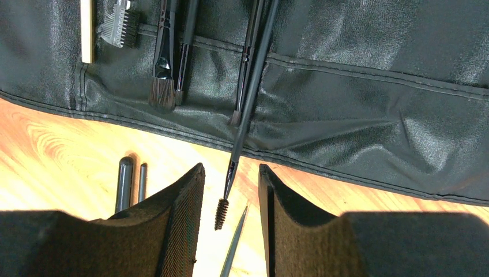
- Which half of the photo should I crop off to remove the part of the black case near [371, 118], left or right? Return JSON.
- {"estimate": "right"}
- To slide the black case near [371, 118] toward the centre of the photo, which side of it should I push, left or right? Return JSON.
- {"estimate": "right"}
